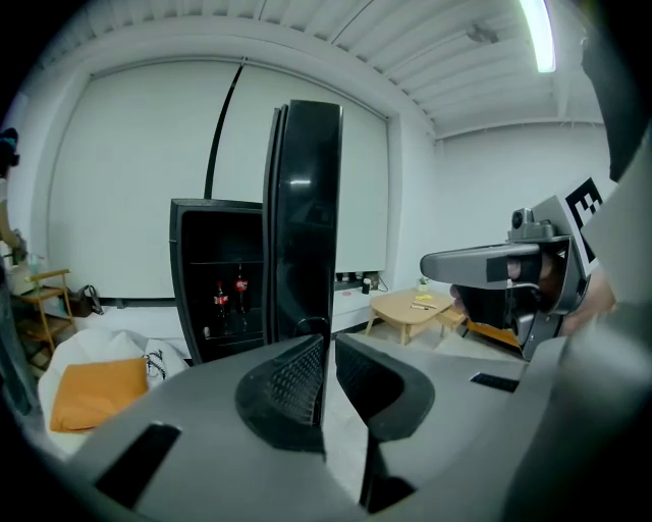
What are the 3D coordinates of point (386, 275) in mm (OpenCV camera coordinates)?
(700, 182, 1758)

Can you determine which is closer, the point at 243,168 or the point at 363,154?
the point at 243,168

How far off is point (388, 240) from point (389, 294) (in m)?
0.65

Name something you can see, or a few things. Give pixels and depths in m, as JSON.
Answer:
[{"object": "loop handle", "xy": [311, 324], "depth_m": 0.108}]

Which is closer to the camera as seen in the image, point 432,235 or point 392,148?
point 392,148

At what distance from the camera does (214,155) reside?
0.84m

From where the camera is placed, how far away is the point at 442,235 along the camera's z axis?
6.767 feet

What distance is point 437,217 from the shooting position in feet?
6.64

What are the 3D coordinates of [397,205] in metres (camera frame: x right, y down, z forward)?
(0.793, -0.625, 1.603)

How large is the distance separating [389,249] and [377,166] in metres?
0.97

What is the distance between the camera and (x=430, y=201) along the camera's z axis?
186.6cm

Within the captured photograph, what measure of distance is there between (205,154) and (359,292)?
1797mm

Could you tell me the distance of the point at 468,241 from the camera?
5.858ft

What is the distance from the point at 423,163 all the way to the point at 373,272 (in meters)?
1.67

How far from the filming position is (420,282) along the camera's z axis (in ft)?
5.02

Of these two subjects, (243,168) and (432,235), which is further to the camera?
(432,235)

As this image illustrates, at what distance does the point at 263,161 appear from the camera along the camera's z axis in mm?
1027

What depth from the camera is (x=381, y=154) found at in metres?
1.56
